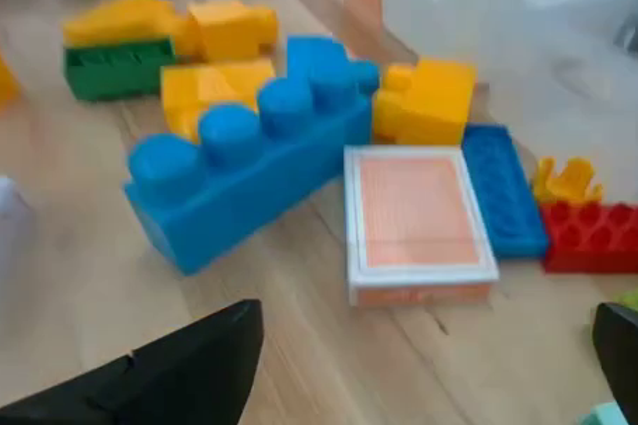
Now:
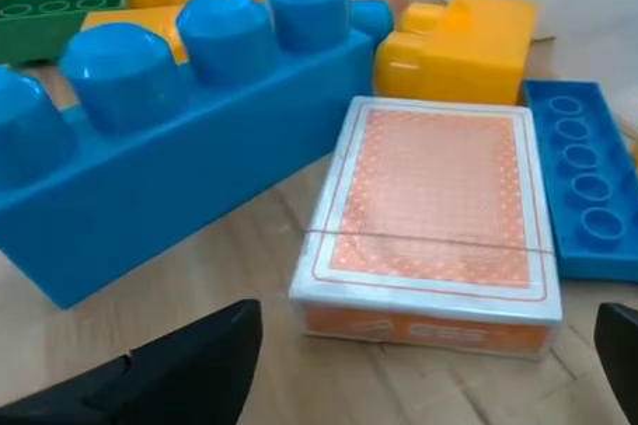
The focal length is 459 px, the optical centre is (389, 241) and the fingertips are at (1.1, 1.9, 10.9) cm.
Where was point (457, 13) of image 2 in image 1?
[423, 75]
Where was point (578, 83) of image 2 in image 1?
[496, 127]
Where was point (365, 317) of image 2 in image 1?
[393, 292]
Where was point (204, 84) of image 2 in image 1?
[274, 138]
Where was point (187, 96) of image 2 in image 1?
[264, 146]
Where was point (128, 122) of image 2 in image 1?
[234, 165]
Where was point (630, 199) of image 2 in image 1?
[524, 208]
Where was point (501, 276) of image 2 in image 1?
[461, 258]
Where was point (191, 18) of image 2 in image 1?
[268, 100]
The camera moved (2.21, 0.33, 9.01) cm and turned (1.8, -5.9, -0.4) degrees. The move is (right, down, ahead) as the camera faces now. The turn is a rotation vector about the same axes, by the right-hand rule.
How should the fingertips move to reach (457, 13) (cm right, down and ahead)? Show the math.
Match in image 1: (423, 75)
Lens distortion: small
Corrected for the turn = (423, 75) rotated by (-1.8, 5.9, 0.4) degrees = (472, 89)
Parallax in y = 89 − 13 = 76 px
Pixels from centre = 89 − 241 = -152 px
Depth = (focal length × move down − pixels from centre × move ahead) ÷ parallax = (459 × 0.33 − (-152) × 9.01) ÷ 76 = (151.47 − (-1369.52)) ÷ 76 = 1520.99 ÷ 76 = 20.0 cm
Right of the camera = (x − centre x) × depth ÷ focal length = (457 − 389) × 20.0 ÷ 459 = 3.0 cm
Down from the camera = (y − centre y) × depth ÷ focal length = (13 − 241) × 20.0 ÷ 459 = -9.9 cm
Offset = (right, down, depth) − fingertips = (3.0, -9.9, 20.0) − (1.1, 1.9, 10.9) = (1.9, -11.8, 9.1) cm
Between the fingers? no
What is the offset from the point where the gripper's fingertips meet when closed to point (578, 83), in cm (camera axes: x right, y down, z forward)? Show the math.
Match in image 1: (496, 127)
Lens distortion: small
Corrected for the turn = (496, 127) rotated by (-1.8, 5.9, 0.4) degrees = (547, 140)
Parallax in y = 140 − 83 = 57 px
Pixels from centre = 140 − 241 = -101 px
Depth = (focal length × move down − pixels from centre × move ahead) ÷ parallax = (459 × 0.33 − (-101) × 9.01) ÷ 57 = (151.47 − (-910.01)) ÷ 57 = 1061.48 ÷ 57 = 18.6 cm
Right of the camera = (x − centre x) × depth ÷ focal length = (578 − 389) × 18.6 ÷ 459 = 7.7 cm
Down from the camera = (y − centre y) × depth ÷ focal length = (83 − 241) × 18.6 ÷ 459 = -6.4 cm
Offset = (right, down, depth) − fingertips = (7.7, -6.4, 18.6) − (1.1, 1.9, 10.9) = (6.6, -8.3, 7.7) cm
Between the fingers? no
